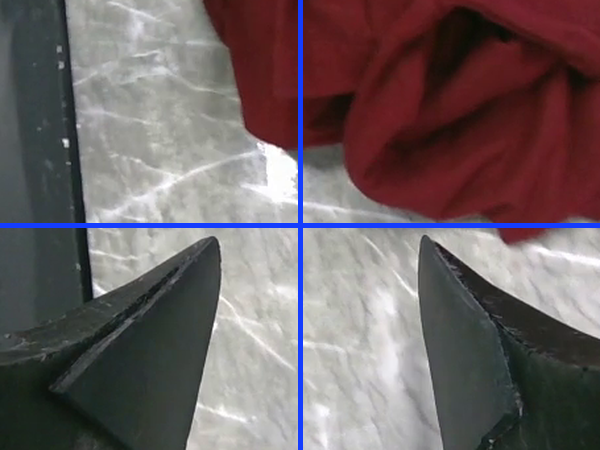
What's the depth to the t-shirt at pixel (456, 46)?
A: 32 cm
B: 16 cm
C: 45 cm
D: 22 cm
D

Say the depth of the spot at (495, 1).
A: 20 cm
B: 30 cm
A

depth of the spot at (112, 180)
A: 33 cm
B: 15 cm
A

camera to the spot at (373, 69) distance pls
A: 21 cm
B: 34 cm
A

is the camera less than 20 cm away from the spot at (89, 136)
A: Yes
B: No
B

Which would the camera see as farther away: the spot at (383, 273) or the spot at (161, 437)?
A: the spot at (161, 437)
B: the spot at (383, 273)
B

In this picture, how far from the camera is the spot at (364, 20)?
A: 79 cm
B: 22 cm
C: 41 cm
B

